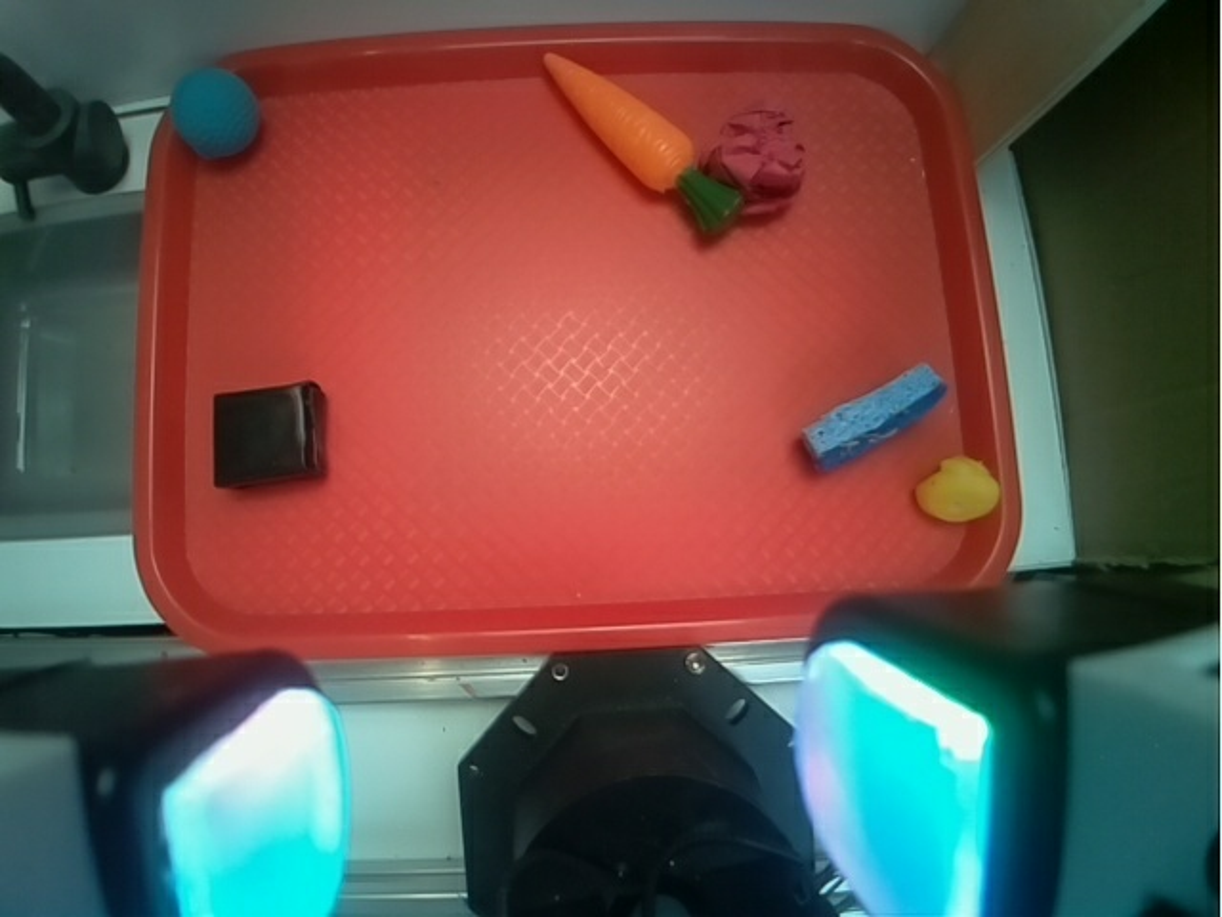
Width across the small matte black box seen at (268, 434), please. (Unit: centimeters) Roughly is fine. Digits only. 5
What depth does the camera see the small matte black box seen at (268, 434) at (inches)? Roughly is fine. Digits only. 11
